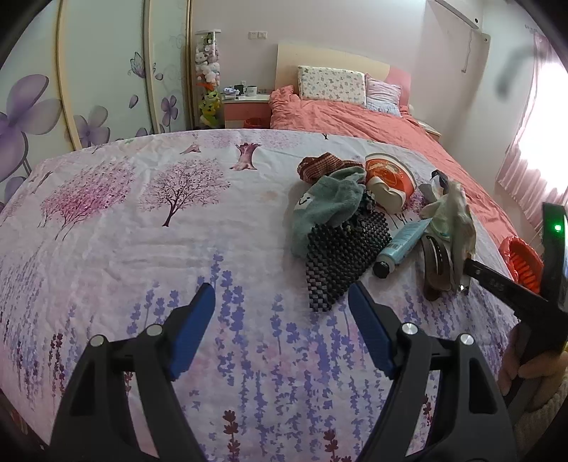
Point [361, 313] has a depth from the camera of 0.09 metres.
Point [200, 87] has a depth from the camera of 1.65 metres.
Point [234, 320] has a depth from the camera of 0.15 metres.
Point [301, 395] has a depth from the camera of 0.12 metres.
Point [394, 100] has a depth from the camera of 1.73 metres.
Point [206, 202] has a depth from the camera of 0.24 metres.
